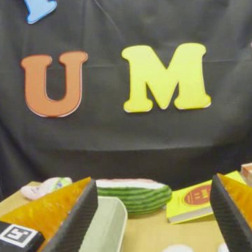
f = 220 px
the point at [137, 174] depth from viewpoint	96.0 cm
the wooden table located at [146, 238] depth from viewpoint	59.3 cm
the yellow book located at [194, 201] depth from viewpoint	66.7 cm
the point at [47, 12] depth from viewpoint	92.6 cm
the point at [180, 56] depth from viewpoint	86.5 cm
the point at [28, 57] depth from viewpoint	97.3 cm
